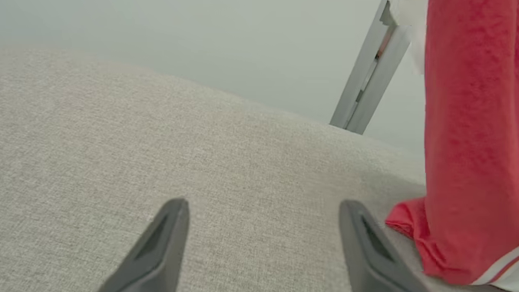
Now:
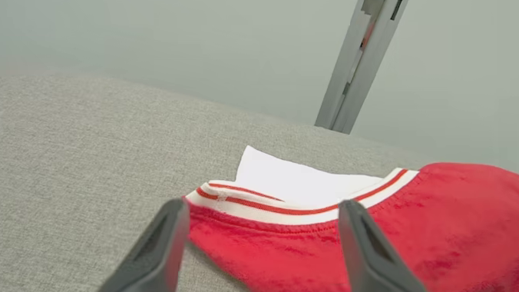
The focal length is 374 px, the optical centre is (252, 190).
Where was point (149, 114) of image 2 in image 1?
[180, 101]
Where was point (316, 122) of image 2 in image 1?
[331, 122]
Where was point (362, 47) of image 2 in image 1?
[377, 58]
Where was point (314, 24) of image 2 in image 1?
[333, 32]
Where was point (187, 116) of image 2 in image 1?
[214, 105]
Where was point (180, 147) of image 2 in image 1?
[209, 130]
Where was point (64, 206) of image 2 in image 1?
[110, 169]
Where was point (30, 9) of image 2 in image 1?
[67, 0]
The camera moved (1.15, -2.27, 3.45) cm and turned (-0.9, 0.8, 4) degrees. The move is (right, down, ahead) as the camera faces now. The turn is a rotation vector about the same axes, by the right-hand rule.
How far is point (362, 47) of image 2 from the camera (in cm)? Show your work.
Same point in image 1: (377, 58)
Lens distortion: small
Without the rotation = (377, 58) rotated by (0.9, -0.8, -4) degrees = (362, 44)
Parallax in y = 44 - 47 = -3 px, too small to triangulate
Depth ~ 67.4 cm
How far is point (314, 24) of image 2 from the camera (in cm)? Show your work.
Same point in image 1: (333, 32)
Lens distortion: small
Without the rotation = (333, 32) rotated by (0.9, -0.8, -4) degrees = (317, 20)
Parallax in y = 20 - 24 = -4 px, too small to triangulate
Depth ~ 64.6 cm
